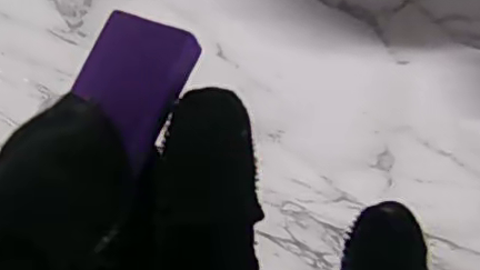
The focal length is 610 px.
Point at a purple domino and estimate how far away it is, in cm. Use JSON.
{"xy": [133, 76], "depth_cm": 11.3}
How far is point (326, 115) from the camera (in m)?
0.18
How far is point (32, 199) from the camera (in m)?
0.07
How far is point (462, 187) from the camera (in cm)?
19.2
